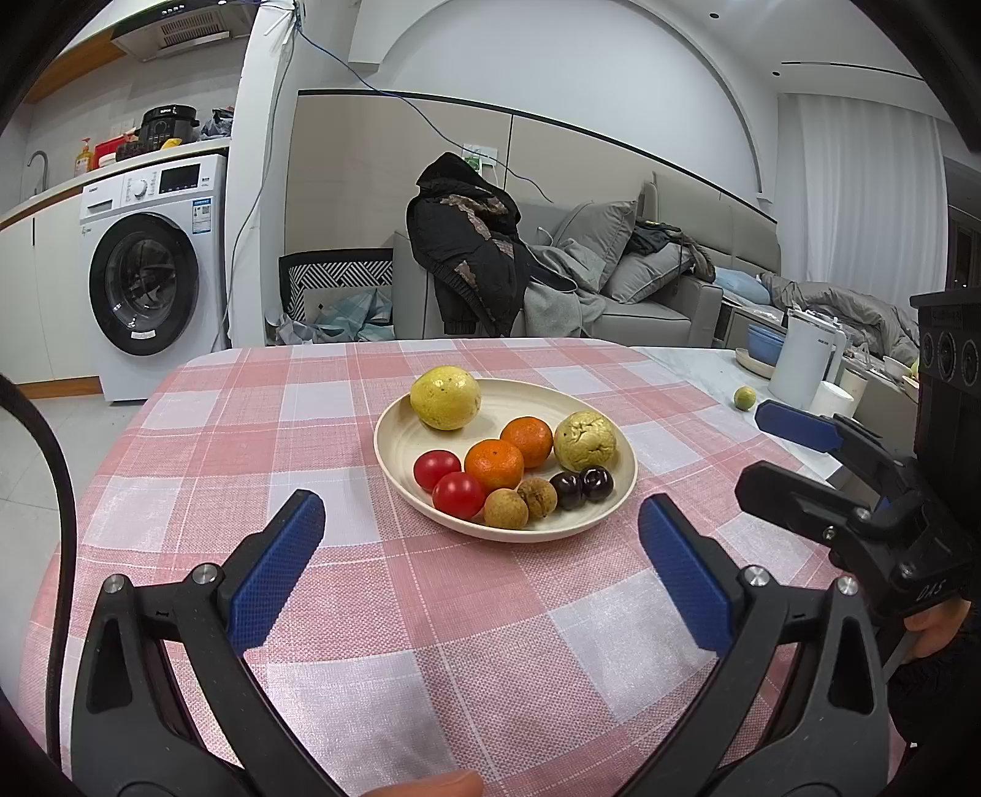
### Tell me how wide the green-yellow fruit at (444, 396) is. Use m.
0.052m

